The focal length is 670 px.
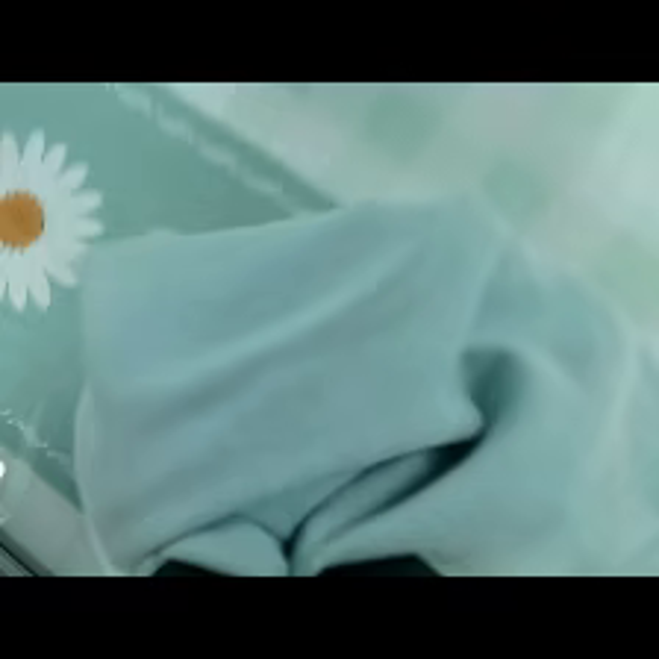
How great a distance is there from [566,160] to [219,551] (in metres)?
0.334

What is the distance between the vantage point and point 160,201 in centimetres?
43.7

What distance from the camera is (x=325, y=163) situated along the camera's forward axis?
41.1cm

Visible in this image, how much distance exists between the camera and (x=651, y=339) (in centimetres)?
37.5

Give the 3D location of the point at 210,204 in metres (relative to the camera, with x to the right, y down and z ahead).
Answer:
(-0.048, -0.103, 0.429)

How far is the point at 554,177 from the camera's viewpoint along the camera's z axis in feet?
1.259

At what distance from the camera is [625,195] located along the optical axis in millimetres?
380

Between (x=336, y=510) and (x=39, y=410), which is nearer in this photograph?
(x=336, y=510)

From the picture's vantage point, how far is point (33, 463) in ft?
1.522

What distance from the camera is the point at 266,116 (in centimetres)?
41.8

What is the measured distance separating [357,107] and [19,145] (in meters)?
0.230

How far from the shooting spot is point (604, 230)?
1.253ft

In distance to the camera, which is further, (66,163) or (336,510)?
(66,163)

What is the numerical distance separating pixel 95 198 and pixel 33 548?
0.244 m

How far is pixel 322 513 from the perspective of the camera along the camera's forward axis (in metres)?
0.167

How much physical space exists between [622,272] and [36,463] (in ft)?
1.274

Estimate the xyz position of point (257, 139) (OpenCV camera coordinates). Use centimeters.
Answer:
(-1.8, -14.1, 42.0)

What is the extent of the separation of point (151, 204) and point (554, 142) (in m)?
0.246

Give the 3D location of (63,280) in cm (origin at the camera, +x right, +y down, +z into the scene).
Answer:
(-15.0, -5.8, 45.5)

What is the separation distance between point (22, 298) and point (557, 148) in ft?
1.156
